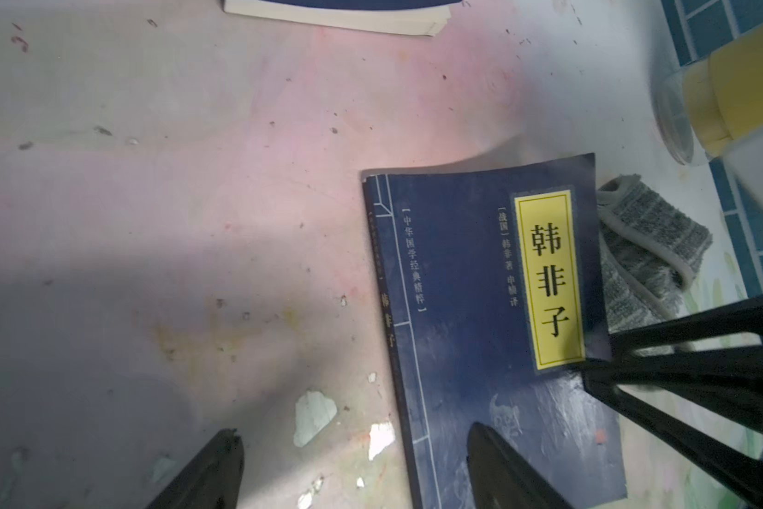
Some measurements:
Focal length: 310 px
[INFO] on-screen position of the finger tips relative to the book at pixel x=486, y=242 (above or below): below
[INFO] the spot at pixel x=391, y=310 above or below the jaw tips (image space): above
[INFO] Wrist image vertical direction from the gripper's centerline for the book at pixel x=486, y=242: up
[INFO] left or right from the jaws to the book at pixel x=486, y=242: right
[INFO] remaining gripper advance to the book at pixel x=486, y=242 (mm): 84
